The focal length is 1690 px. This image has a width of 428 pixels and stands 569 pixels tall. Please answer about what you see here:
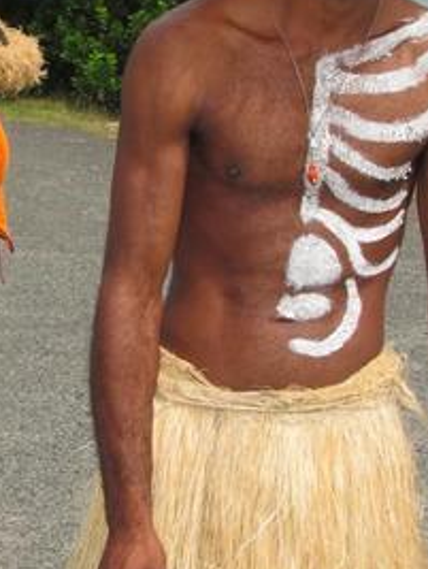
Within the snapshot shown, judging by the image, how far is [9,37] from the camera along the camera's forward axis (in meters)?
4.82

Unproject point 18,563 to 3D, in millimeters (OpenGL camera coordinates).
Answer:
(-617, -878, -5322)

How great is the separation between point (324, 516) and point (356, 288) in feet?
1.28

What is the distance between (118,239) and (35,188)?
1125 centimetres

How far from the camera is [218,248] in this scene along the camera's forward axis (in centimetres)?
277

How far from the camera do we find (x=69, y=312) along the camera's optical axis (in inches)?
358

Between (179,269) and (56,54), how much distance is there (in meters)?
18.4

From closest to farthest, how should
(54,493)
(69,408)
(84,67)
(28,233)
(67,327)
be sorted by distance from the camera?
(54,493)
(69,408)
(67,327)
(28,233)
(84,67)

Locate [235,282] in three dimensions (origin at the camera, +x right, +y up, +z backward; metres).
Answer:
(0.04, 0.00, -2.79)

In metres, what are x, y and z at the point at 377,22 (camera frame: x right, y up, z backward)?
(0.27, 0.44, -2.82)

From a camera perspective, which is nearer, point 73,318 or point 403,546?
point 403,546

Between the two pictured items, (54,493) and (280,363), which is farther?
(54,493)

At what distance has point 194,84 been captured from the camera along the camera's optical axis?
2642 millimetres

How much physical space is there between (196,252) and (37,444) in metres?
3.93

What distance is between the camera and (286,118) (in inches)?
107

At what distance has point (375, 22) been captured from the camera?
2.82m

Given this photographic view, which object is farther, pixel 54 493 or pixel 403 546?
pixel 54 493

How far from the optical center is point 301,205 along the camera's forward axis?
2.77 meters

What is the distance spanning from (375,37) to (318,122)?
188mm

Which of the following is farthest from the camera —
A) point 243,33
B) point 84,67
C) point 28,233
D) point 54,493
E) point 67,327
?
point 84,67

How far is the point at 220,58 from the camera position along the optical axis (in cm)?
267

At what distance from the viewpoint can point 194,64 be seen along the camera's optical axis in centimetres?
265

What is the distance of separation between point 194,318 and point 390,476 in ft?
1.39
